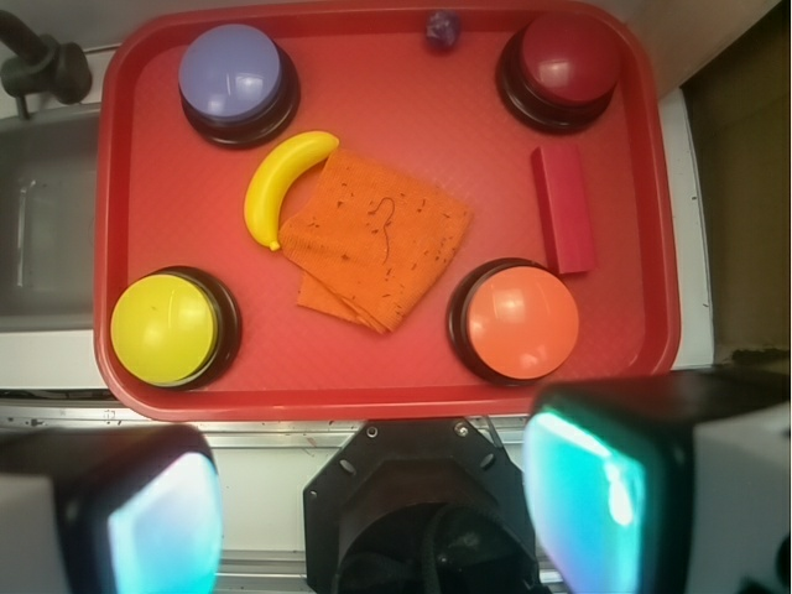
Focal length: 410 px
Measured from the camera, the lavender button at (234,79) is 10.5 inches away.
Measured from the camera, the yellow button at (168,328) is 9.9 inches away.
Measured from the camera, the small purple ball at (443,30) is 11.2 inches away.
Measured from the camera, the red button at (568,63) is 10.7 inches away.
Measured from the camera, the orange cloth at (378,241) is 10.8 inches away.
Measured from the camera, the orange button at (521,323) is 10.2 inches away.
